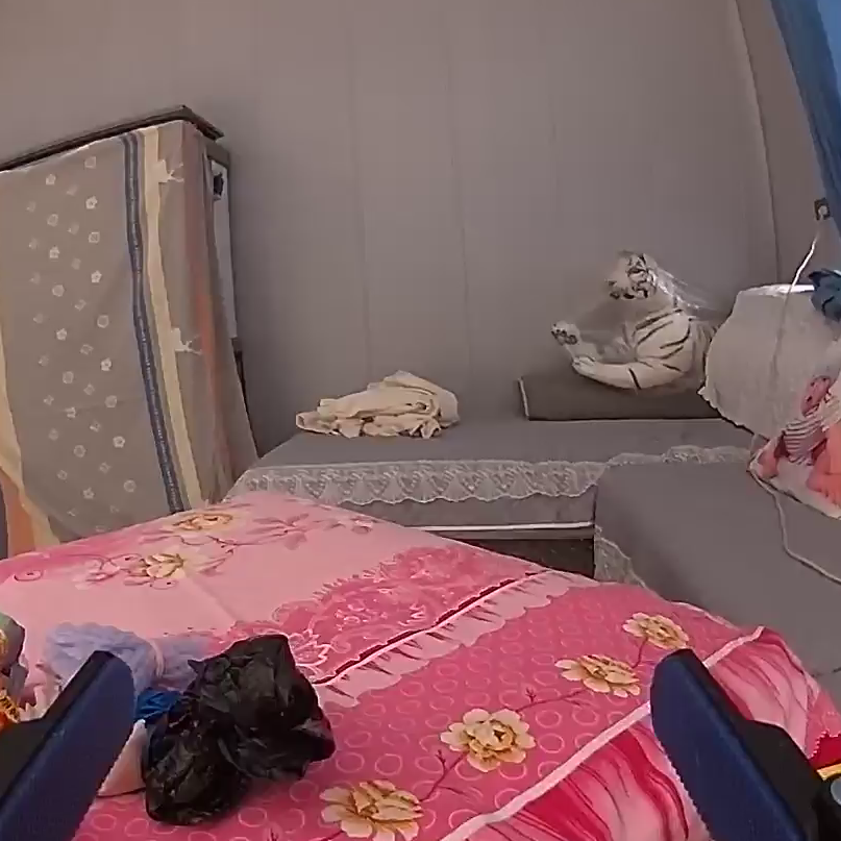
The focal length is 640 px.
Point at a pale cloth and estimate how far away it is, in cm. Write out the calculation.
Location: (398, 403)
Opposite edges: (319, 404), (458, 404)
Size in the image = 458 - 319 = 139 px
True size ≈ 46.2 cm
Distance = focal length * true size / size in the image = 640 * 46.2 / 139 = 212.7 cm
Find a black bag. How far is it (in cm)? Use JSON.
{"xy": [248, 718], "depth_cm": 25.8}
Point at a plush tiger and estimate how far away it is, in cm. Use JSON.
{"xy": [642, 338], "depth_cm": 216.2}
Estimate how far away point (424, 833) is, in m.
0.252
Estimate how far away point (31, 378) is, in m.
2.117
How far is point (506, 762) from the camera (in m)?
0.298
